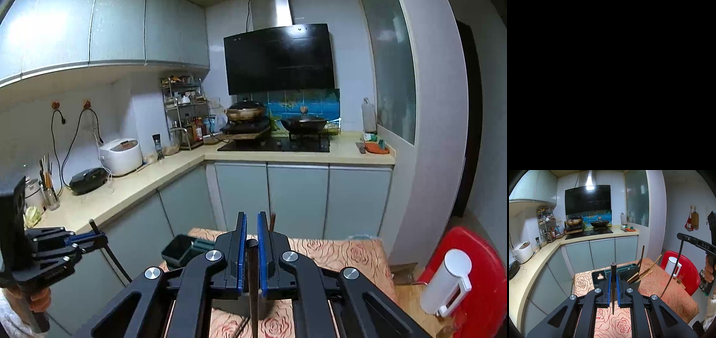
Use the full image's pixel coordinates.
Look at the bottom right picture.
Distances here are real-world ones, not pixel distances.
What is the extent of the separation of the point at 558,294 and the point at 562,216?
136.2cm

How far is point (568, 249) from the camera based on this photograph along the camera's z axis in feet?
3.36

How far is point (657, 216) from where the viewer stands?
0.81 meters

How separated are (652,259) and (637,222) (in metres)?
0.64

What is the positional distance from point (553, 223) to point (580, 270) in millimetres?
1056

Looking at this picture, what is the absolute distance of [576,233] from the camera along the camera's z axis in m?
1.23

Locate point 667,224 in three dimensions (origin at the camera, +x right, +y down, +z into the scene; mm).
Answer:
(1605, -911, 1777)

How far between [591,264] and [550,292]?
2.603ft

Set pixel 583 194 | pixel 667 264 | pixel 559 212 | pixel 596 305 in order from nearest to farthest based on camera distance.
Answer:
pixel 596 305 → pixel 667 264 → pixel 583 194 → pixel 559 212

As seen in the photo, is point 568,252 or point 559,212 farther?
point 559,212

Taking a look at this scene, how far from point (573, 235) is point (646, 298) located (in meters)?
1.32

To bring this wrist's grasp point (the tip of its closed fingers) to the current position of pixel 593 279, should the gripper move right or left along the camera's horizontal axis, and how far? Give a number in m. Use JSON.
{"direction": "left", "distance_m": 0.073}

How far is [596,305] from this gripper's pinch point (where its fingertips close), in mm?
72

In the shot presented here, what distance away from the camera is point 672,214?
4.869ft

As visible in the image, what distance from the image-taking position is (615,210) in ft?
4.65

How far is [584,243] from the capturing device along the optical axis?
1.05 metres

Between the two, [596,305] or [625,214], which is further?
[625,214]

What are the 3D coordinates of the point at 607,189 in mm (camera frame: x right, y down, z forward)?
(-84, -1208, 1067)

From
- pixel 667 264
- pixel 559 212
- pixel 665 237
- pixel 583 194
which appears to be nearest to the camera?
pixel 667 264

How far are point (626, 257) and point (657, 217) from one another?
803mm

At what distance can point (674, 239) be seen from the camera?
1691mm

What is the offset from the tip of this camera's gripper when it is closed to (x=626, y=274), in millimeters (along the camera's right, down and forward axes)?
(63, 49, 214)

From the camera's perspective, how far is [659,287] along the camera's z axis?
0.41 meters

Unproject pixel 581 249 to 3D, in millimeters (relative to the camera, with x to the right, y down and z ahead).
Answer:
(-438, -93, 1076)

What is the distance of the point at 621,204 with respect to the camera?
138.6 centimetres

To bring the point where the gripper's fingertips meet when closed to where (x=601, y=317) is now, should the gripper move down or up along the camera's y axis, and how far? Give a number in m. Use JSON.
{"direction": "down", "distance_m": 0.247}

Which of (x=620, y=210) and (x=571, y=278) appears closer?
(x=571, y=278)
